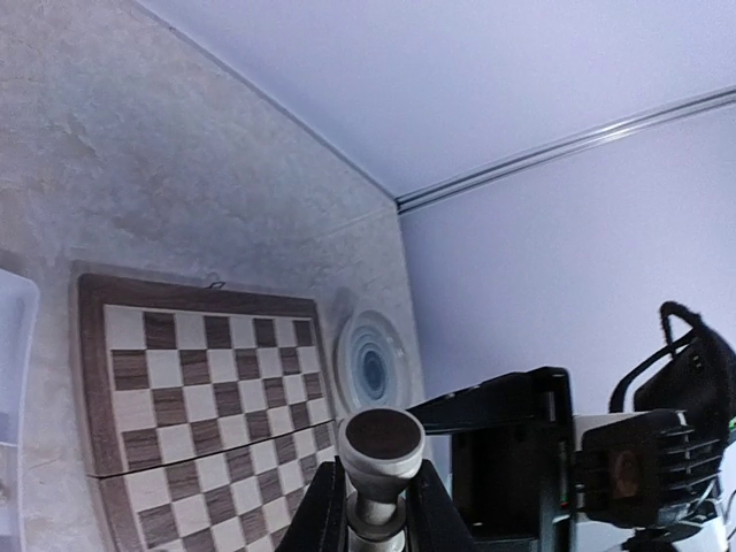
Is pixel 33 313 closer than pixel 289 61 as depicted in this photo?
Yes

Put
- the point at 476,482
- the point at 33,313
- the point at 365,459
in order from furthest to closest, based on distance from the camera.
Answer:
the point at 33,313
the point at 476,482
the point at 365,459

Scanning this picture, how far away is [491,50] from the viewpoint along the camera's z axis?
21.02 inches

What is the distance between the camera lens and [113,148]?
30.8 cm

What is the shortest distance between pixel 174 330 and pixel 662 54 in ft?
2.760

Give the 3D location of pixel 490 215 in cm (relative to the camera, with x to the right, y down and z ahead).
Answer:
(26.4, -13.3, 85.5)

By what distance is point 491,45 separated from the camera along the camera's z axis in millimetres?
525

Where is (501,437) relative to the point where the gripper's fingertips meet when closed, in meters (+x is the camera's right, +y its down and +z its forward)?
(0.058, 0.022, 0.072)

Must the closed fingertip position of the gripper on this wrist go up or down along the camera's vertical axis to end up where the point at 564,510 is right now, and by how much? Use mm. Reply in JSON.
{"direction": "down", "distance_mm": 51}

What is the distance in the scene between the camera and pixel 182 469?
264mm

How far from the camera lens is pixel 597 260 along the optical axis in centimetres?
70.5

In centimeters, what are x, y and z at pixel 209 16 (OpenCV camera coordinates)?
(-20.3, -33.1, 41.7)

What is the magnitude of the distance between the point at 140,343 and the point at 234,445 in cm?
12.0

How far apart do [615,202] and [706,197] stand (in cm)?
20.3

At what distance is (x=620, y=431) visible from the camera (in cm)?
10.3

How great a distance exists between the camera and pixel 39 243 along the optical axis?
232 mm

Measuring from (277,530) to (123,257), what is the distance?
0.927 feet

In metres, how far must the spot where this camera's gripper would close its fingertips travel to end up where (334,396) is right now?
0.381

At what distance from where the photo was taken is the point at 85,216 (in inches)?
10.73

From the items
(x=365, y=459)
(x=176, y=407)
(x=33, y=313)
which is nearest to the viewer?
(x=365, y=459)

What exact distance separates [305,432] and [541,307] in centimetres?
53.9

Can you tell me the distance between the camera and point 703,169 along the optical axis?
61.3 cm

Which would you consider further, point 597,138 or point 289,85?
point 597,138

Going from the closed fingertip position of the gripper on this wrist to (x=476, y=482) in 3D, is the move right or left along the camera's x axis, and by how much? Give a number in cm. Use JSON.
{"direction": "right", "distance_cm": 4.8}

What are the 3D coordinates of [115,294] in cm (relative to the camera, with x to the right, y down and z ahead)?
(-18.9, 1.4, 26.2)

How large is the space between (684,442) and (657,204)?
774 mm

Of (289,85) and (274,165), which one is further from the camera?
(289,85)
